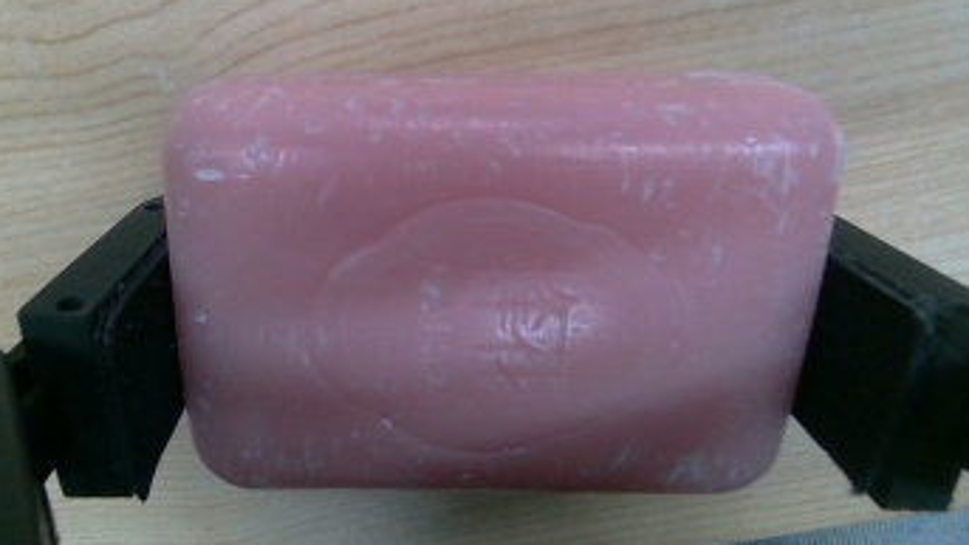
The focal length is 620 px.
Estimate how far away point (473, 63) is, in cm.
8.9
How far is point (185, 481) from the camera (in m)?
0.112
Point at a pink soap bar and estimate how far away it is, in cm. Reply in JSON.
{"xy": [495, 261], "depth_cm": 6.3}
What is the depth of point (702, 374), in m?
0.068
